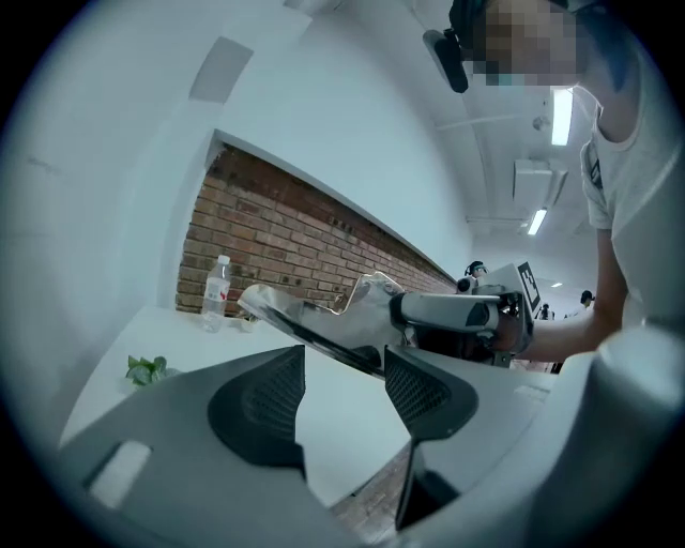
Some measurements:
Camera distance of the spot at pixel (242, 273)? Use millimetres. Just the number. 681
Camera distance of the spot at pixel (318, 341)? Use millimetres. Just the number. 101
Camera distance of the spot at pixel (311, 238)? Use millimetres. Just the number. 892
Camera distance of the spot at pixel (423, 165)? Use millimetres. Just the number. 1363
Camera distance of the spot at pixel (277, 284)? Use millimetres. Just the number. 805
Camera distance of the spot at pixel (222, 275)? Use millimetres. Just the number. 386
